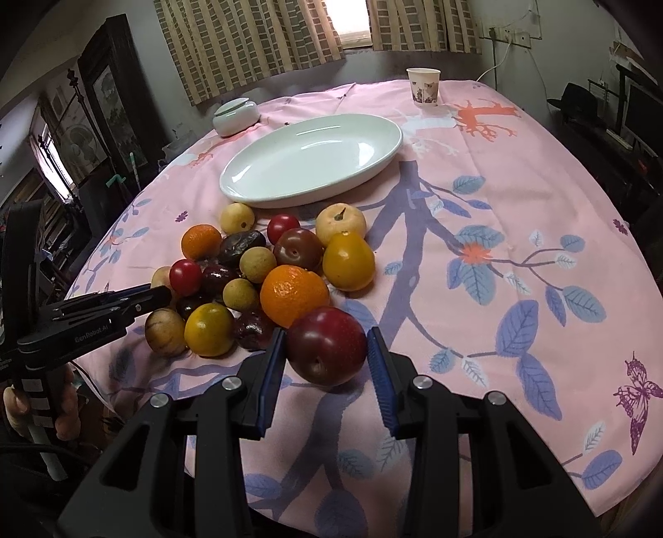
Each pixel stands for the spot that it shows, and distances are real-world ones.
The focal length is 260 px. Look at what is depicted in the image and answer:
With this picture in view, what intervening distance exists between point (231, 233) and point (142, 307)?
0.130 metres

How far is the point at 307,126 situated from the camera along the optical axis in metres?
0.396

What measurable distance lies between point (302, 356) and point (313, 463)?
6.0 cm

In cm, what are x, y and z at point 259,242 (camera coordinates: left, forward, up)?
(6.3, 22.6, 2.6)

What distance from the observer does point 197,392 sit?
0.469 feet

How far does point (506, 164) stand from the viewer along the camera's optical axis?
239mm

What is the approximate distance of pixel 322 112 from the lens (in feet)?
1.722

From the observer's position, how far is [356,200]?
0.260 meters

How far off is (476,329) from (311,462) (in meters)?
0.126

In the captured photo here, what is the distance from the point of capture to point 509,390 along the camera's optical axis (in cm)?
10.7

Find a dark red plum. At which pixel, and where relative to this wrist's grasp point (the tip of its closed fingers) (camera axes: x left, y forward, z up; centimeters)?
(325, 346), offset (0.2, -2.1, 0.4)

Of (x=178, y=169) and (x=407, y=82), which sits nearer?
(x=178, y=169)

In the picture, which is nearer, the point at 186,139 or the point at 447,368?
the point at 447,368

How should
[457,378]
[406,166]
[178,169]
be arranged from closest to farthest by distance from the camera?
[457,378] → [406,166] → [178,169]

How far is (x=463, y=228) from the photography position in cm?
19.8

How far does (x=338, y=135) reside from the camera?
37.3cm

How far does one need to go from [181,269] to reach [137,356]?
99mm

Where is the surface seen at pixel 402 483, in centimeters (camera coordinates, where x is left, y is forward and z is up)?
(-3.7, 9.0, -10.6)
